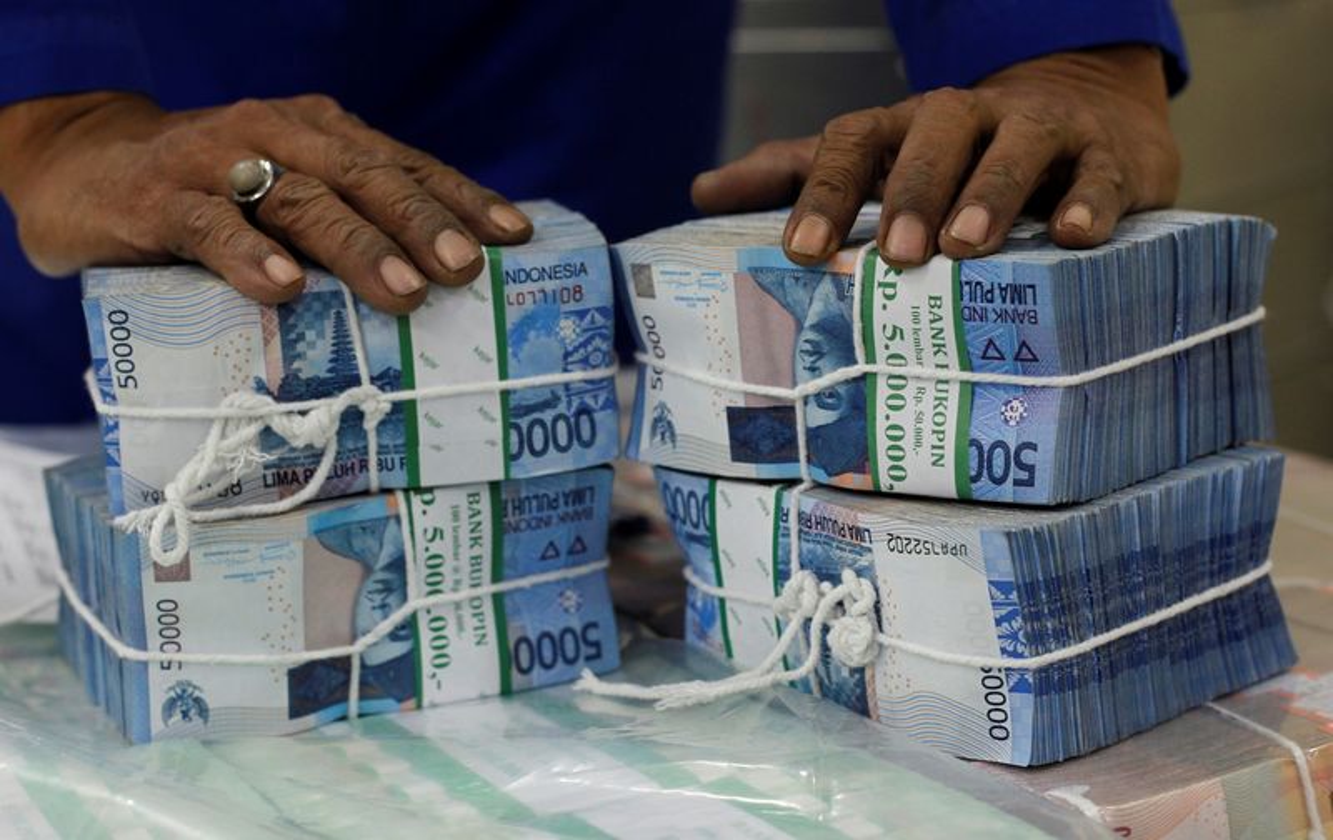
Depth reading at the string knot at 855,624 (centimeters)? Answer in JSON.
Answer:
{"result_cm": 70.3}
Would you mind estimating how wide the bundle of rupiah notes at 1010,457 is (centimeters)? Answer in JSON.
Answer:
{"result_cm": 14.7}
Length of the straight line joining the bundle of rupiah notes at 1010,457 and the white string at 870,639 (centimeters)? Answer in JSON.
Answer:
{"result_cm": 6.7}
